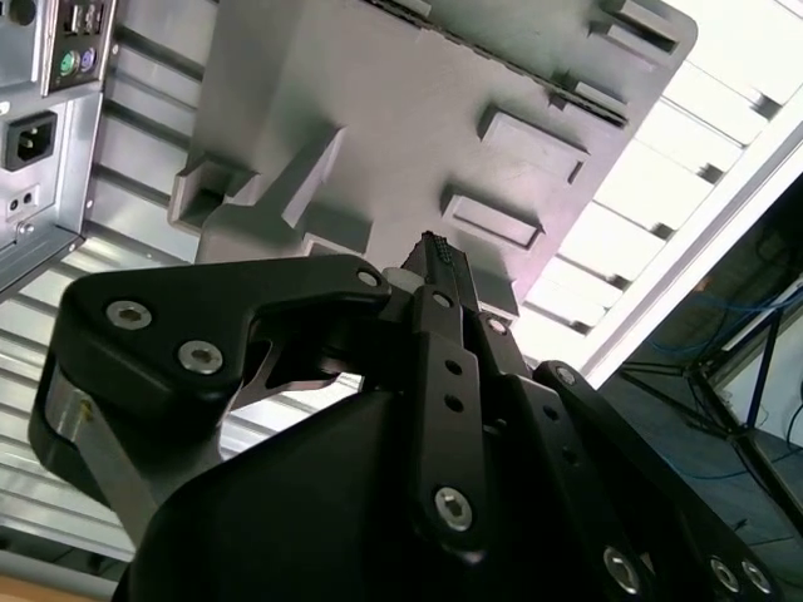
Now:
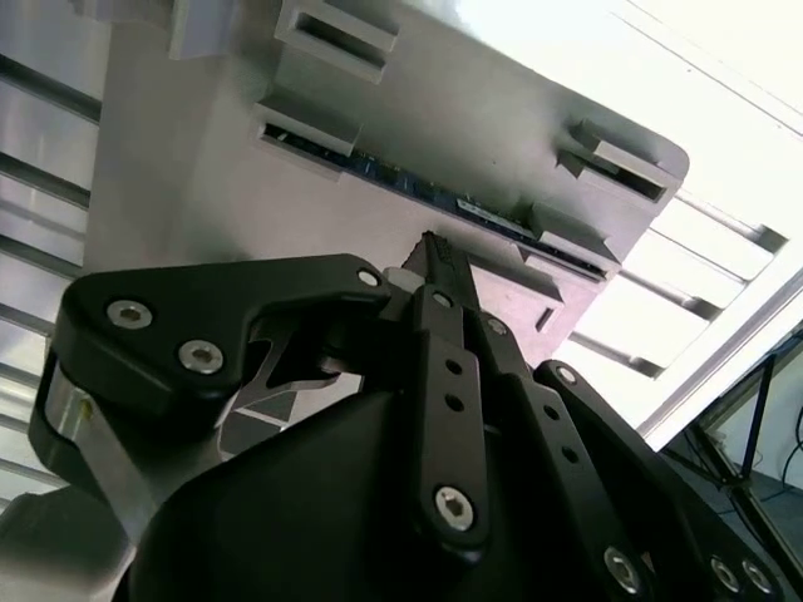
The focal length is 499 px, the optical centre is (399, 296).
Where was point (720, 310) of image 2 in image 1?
[723, 174]
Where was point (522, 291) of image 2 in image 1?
[557, 144]
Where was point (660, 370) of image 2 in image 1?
[673, 232]
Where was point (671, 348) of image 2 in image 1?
[681, 210]
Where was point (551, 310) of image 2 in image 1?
[580, 164]
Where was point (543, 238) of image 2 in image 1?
[578, 88]
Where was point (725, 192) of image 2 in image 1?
[728, 61]
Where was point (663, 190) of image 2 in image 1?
[676, 43]
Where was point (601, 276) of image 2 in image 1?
[624, 122]
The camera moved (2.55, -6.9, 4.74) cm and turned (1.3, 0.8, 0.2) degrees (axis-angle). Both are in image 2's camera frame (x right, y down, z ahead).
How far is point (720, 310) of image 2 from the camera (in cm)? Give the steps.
Match in image 1: (723, 174)
Lens distortion: small
Without the rotation = (723, 174) rotated by (-1.3, -0.8, -0.2) degrees = (711, 186)
Parallax in y = 186 - 310 = -124 px
Pixels from centre = 186 - 296 = -110 px
Depth = (focal length * move down - pixels from centre * move ahead) / parallax = (499 * (-6.9) - (-110) * 4.74) / (-124) = (-3443.1 - (-521.4)) / (-124) = -2921.7 / (-124) = 23.6 cm
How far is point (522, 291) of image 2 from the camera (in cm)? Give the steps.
Match in image 1: (557, 144)
Lens distortion: small
Without the rotation = (557, 144) rotated by (-1.3, -0.8, -0.2) degrees = (548, 156)
Parallax in y = 156 - 291 = -135 px
Pixels from centre = 156 - 296 = -140 px
Depth = (focal length * move down - pixels from centre * move ahead) / parallax = (499 * (-6.9) - (-140) * 4.74) / (-135) = (-3443.1 - (-663.6)) / (-135) = -2779.5 / (-135) = 20.6 cm
